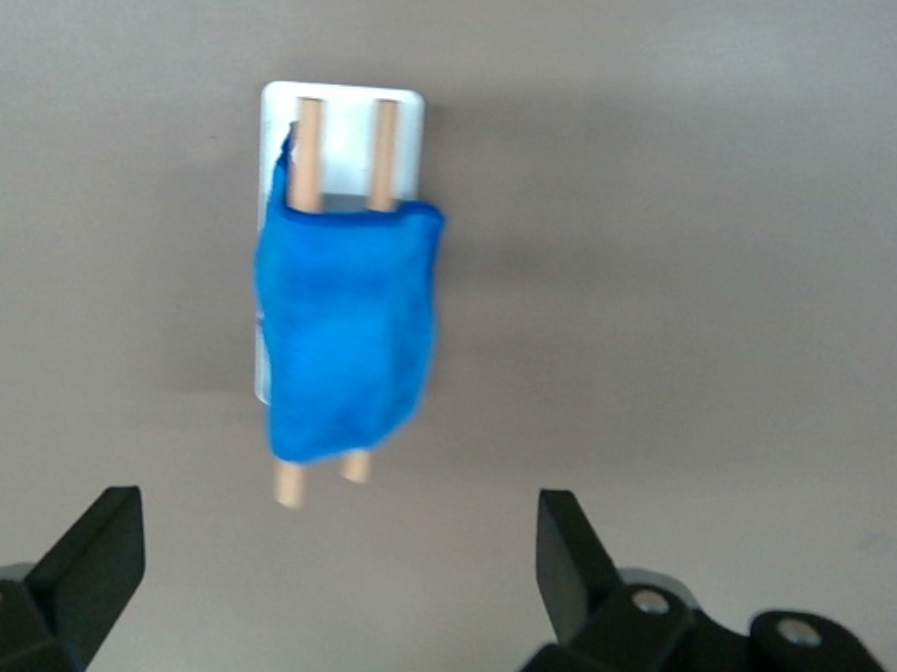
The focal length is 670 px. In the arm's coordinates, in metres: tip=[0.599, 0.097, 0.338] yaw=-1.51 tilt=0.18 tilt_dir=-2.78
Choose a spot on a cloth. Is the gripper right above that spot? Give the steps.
Cloth: pixel (344, 278)
Going straight down, the gripper lands at: (342, 290)
Offset right in the image ≈ 0.001 m
Offset up in the image ≈ 0.006 m
Image right, in the arm's axes = (cos(yaw), sin(yaw)) = (cos(-1.51), sin(-1.51)) = (0.061, -0.998)
Image up, in the arm's axes = (-sin(yaw), cos(yaw)) = (0.998, 0.061)
Move = offset right × image right + offset up × image up = 0.001 × (0.061, -0.998) + 0.006 × (0.998, 0.061) = (0.006, -0.001) m
Target = tip + move = (0.599, 0.097) + (0.006, -0.001) = (0.605, 0.096) m
Distance to move = √(0.006² + (-0.001)²) = 0.006 m
Lined up (within 0.02 m)? 0.006 < 0.02, so yes
